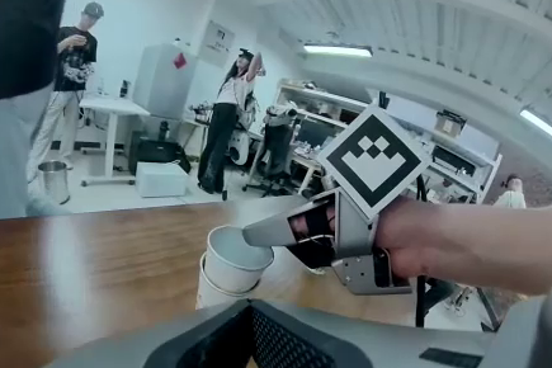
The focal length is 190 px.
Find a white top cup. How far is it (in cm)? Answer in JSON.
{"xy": [231, 254], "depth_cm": 22.1}
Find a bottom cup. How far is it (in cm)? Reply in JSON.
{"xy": [213, 292], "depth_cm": 19.6}
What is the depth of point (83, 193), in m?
1.345
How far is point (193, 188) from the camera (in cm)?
221.1
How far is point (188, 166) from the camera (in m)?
2.459
